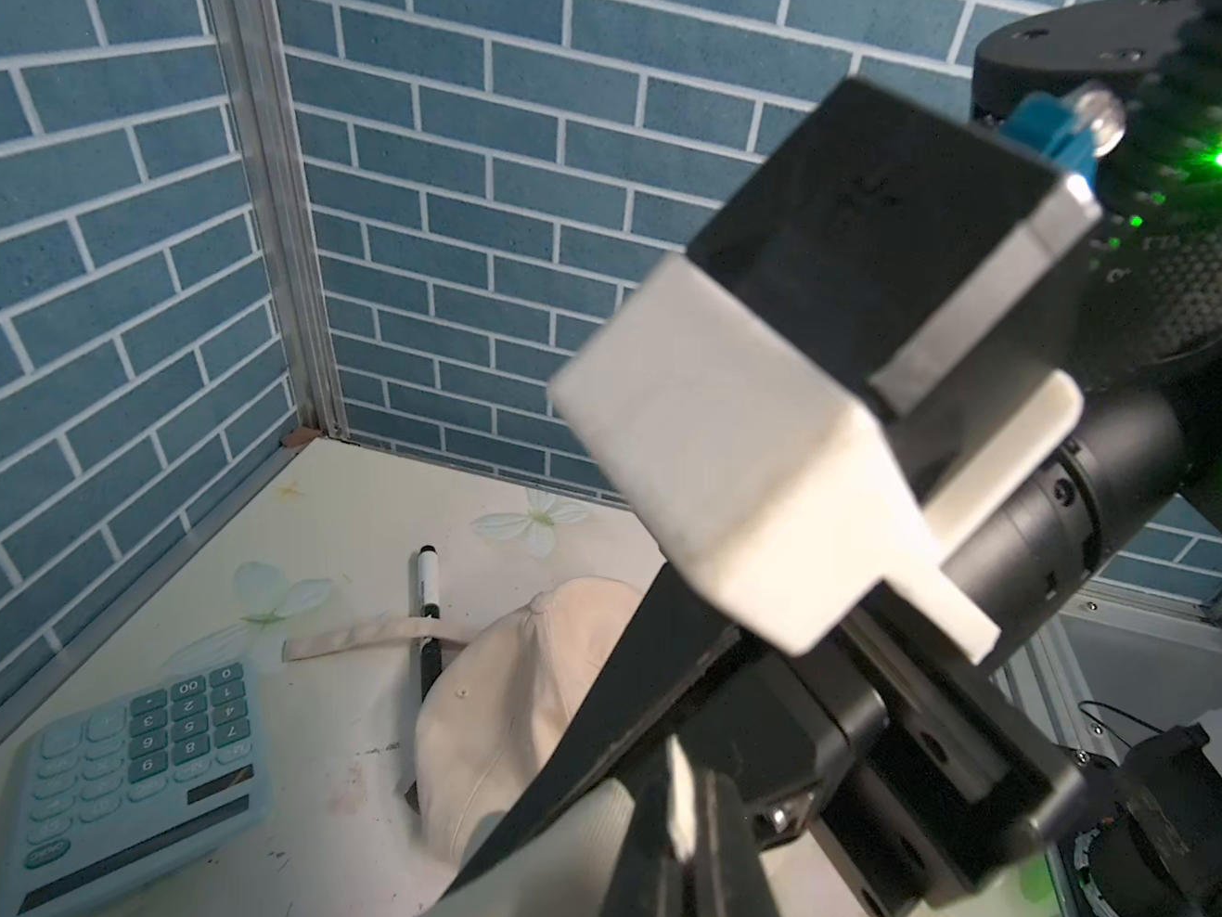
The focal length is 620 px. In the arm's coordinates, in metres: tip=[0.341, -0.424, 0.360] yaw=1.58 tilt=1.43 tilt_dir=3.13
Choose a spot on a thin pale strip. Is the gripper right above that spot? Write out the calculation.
Thin pale strip: at (684, 785)
Spot straight below the gripper: (682, 786)
Gap right in the picture ≈ -0.001 m
Gap up in the picture ≈ -0.005 m
Picture right, in the arm's axes = (cos(yaw), sin(yaw)) = (cos(1.58), sin(1.58)) = (-0.009, 1.000)
Picture up, in the arm's axes = (-sin(yaw), cos(yaw)) = (-1.000, -0.009)
Move = gap right * picture right + gap up * picture up = -0.001 * (-0.009, 1.000) + (-0.005) * (-1.000, -0.009) = (0.005, -0.001) m
New position = tip + move = (0.341, -0.424) + (0.005, -0.001) = (0.346, -0.425) m
Length of the move = sqrt(0.005^2 + (-0.001)^2) = 0.005 m
Lined up (within 0.02 m)? 0.005 < 0.02, so yes
